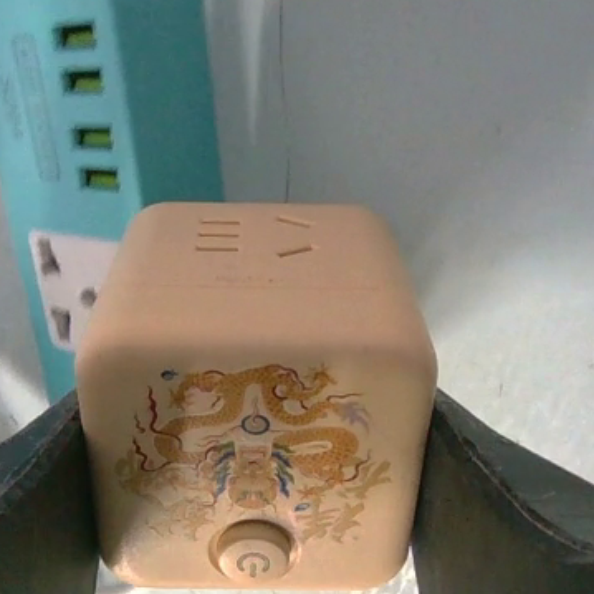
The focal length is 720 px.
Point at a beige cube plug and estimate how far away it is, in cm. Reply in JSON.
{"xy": [260, 364], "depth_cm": 10.6}
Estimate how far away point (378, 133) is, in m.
0.156
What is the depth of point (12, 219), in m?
0.185
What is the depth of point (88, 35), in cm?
15.0
